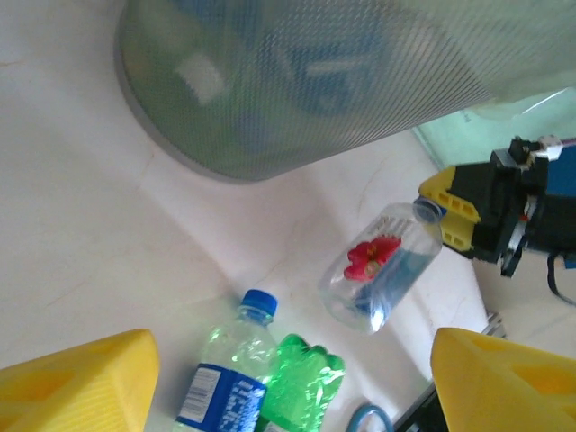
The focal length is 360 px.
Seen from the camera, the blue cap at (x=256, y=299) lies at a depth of 30.0 cm.
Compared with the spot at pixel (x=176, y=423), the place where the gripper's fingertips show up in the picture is higher.
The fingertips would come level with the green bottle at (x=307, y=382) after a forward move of 12.6 cm.
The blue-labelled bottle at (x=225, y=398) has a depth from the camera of 24.1 cm.
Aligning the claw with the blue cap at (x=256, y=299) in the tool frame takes 3.0 cm to the left and 12.2 cm down.
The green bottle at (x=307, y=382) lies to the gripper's right.
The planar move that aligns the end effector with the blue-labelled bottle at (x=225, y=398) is 4.6 cm to the left and 14.5 cm down.
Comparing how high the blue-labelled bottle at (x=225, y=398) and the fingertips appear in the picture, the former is lower.
